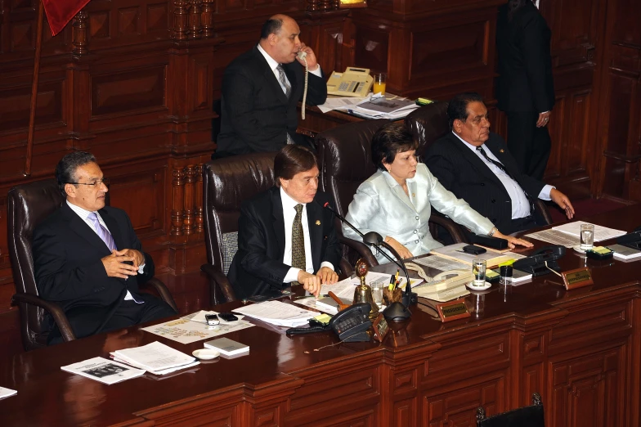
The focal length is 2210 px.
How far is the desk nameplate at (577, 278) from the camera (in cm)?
907.8
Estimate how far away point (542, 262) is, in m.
9.437
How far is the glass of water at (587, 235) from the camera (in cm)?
999.2
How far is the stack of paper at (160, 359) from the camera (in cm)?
741.8
